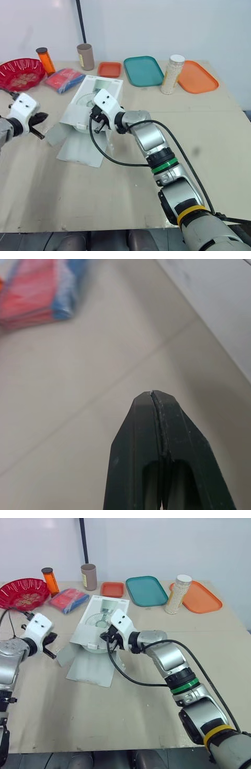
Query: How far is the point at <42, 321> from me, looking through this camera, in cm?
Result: roughly 26.7 centimetres
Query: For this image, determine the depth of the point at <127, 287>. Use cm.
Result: roughly 25.8 centimetres
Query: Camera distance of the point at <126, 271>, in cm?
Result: roughly 27.4 centimetres
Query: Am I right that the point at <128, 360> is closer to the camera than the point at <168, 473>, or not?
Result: no
